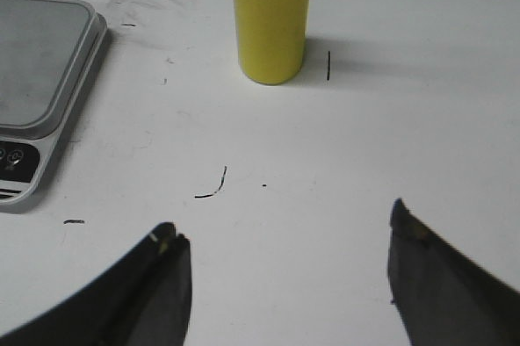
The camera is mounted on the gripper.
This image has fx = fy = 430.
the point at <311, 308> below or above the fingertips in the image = below
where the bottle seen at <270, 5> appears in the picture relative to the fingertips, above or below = above
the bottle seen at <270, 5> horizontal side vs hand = left
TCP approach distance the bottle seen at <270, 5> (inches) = 9.2
